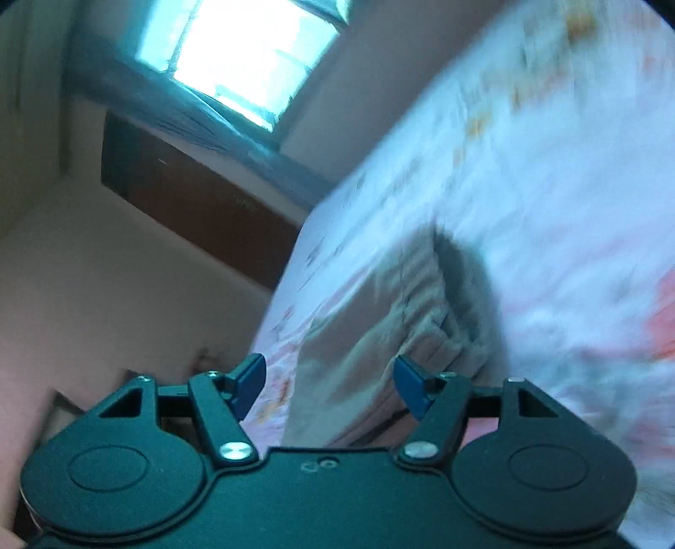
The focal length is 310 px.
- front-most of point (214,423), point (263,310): Point (214,423).
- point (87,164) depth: 199.0 cm.
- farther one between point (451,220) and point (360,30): Point (360,30).
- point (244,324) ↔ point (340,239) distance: 191.8 cm.
